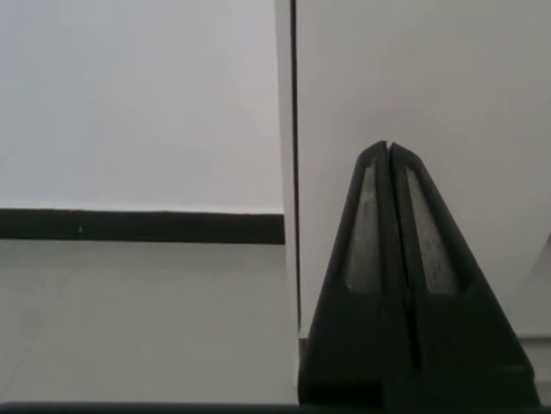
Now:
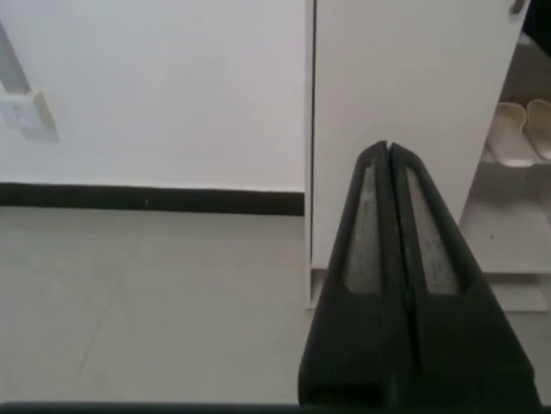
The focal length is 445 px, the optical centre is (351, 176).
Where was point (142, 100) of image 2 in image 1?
[52, 88]
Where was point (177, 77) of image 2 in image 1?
[99, 54]
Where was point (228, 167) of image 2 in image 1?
[185, 182]
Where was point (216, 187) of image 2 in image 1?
[171, 209]
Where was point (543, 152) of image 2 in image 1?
out of view
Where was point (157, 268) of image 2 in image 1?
[83, 325]
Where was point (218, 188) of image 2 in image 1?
[173, 211]
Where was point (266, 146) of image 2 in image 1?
[236, 153]
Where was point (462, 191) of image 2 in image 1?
[541, 227]
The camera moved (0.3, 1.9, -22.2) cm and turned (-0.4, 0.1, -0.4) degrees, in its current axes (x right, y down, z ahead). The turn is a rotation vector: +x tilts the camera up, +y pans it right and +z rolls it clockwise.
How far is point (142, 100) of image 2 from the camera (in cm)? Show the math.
In image 1: (52, 88)
Lens distortion: small
Corrected for the turn = (52, 88) rotated by (0.4, -0.1, 0.4) degrees = (51, 83)
Disparity in x = 51 - 142 = -91 px
Pixels from centre = 51 - 351 = -300 px
Depth = (focal length × move right - pixels from centre × move ahead) / disparity = (445 × 0.3 - (-300) × (-22.2)) / (-91) = (133.5 - 6660) / (-91) = -6526.5 / (-91) = 71.7 cm
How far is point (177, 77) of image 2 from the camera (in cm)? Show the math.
In image 1: (99, 54)
Lens distortion: small
Corrected for the turn = (99, 54) rotated by (0.4, -0.1, 0.4) degrees = (98, 49)
Disparity in x = 98 - 177 = -79 px
Pixels from centre = 98 - 351 = -253 px
Depth = (focal length × move right - pixels from centre × move ahead) / disparity = (445 × 0.3 - (-253) × (-22.2)) / (-79) = (133.5 - 5616.6) / (-79) = -5483.1 / (-79) = 69.4 cm
